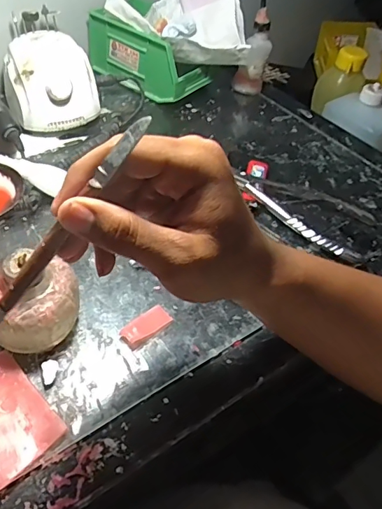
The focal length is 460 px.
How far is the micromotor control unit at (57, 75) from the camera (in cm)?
58.7
